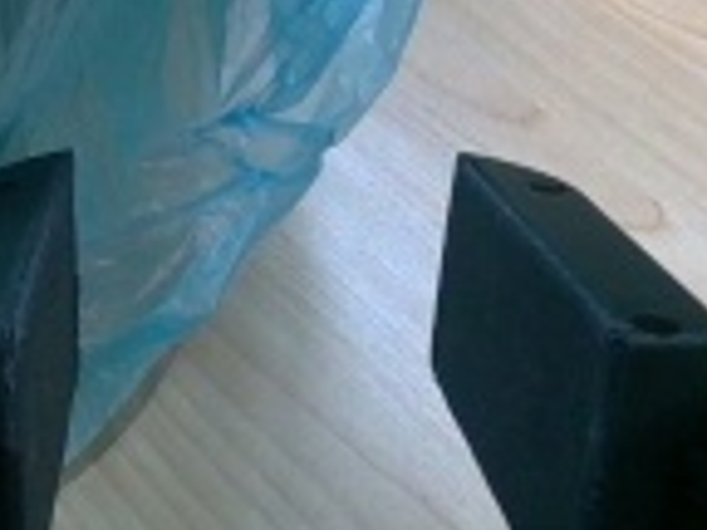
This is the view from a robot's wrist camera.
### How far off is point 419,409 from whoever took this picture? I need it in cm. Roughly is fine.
The camera is 26 cm from point 419,409.

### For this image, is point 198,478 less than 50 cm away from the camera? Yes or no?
Yes.

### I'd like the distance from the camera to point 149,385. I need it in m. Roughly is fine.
It's about 0.26 m away.

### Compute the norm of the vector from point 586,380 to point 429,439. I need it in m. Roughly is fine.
Roughly 0.18 m in a straight line.

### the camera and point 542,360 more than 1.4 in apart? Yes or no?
Yes.

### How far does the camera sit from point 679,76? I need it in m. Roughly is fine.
0.31 m from the camera.

